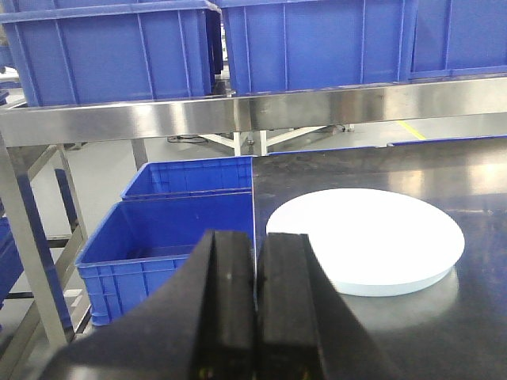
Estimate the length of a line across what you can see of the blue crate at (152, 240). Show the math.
Real span ≈ 46.6 cm
Opposite edges: (84, 279), (236, 193)
Apparent span = sqrt((236 - 84)^2 + (279 - 193)^2) = 175 px
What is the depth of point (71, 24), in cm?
64.6
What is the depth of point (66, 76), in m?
0.68
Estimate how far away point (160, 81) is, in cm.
68.3
